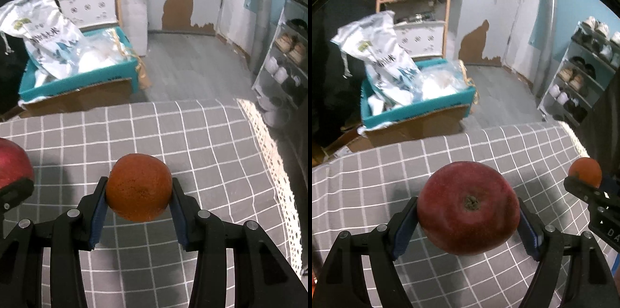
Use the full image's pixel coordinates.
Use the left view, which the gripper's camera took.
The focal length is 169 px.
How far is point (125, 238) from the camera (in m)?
0.194
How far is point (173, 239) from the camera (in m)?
0.190
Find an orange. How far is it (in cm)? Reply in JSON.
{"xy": [140, 187], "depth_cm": 8.9}
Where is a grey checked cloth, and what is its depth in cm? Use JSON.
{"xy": [214, 155], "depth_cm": 24.5}
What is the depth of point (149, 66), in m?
1.007
